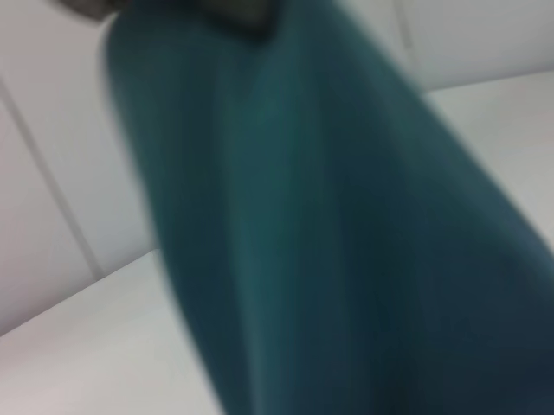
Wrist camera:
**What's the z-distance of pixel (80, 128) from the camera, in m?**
Approximately 0.657 m.

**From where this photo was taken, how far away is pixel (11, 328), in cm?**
Approximately 61.3 cm.

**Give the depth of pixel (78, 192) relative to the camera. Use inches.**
Approximately 25.9 in.

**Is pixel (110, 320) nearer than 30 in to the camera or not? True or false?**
True.

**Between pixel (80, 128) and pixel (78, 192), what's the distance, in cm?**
Approximately 8.0 cm.

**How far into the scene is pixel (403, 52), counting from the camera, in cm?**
Approximately 110.6 cm.

